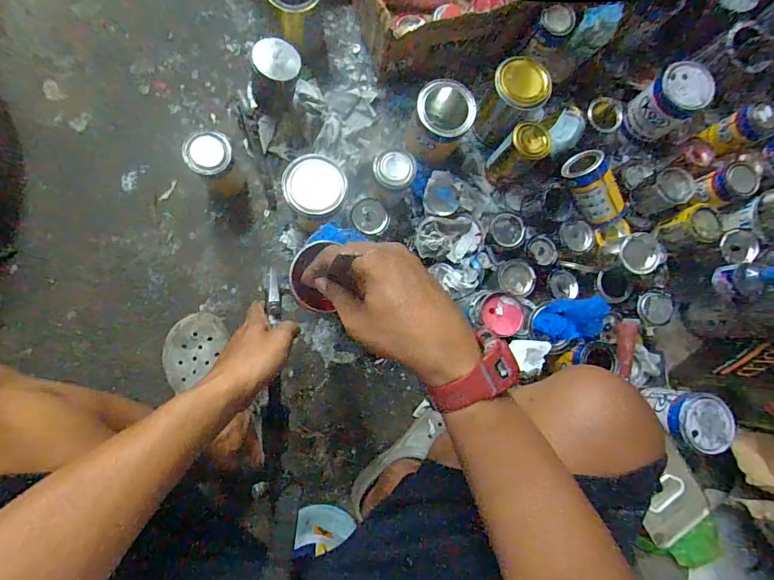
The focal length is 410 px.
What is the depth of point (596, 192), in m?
0.740
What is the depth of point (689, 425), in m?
0.720
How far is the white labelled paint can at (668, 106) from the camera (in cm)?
83.2
